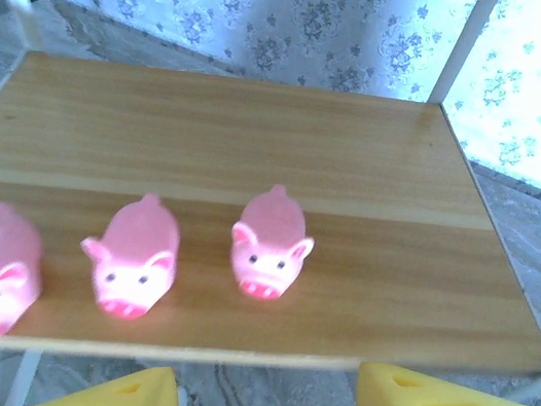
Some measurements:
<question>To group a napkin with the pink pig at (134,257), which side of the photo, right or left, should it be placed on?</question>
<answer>Left</answer>
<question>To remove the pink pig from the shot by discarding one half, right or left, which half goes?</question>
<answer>Left</answer>
